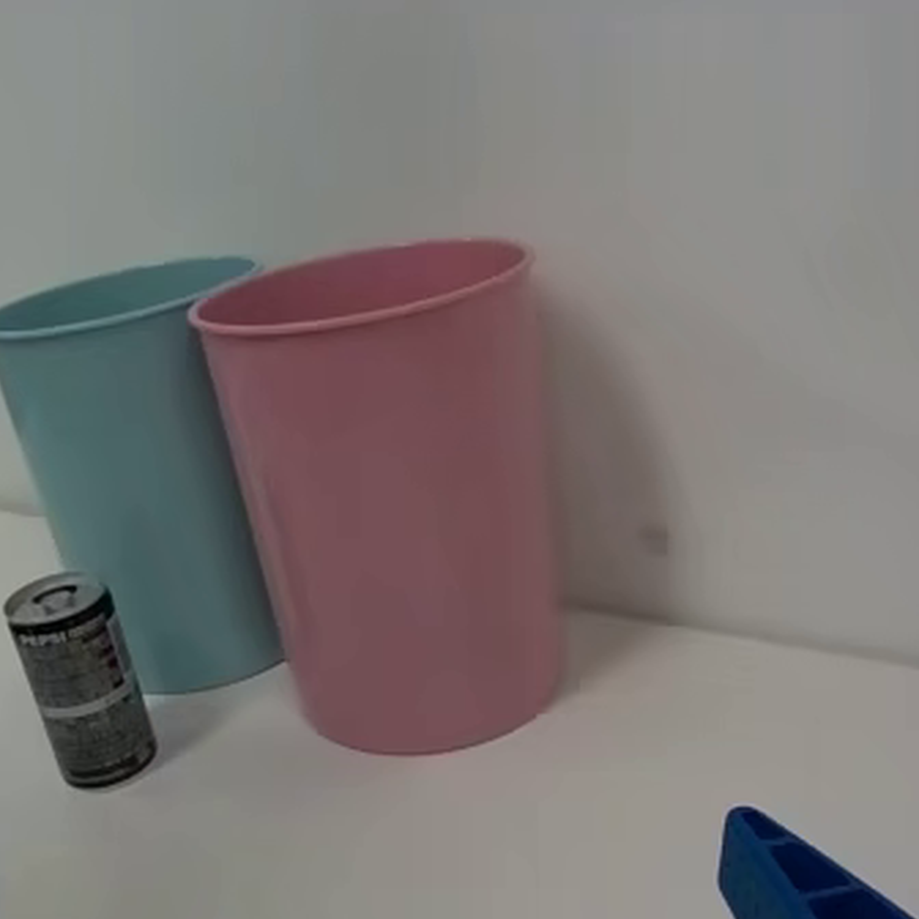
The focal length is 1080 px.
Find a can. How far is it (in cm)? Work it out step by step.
Position in the image: (80, 682)
Edge pixels: (48, 579), (116, 784)
Span in the image = √((116 - 48)² + (784 - 579)²) = 216 px
Real span ≈ 11.1 cm
Depth = focal length × real span / span in the image = 1080 × 11.1 / 216 = 55.5 cm
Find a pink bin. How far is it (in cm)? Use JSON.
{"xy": [400, 485], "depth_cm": 47.0}
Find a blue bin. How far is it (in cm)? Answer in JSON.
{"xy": [146, 469], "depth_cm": 56.8}
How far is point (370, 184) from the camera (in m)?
0.597
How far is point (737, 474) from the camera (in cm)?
54.2
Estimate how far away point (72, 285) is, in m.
0.667
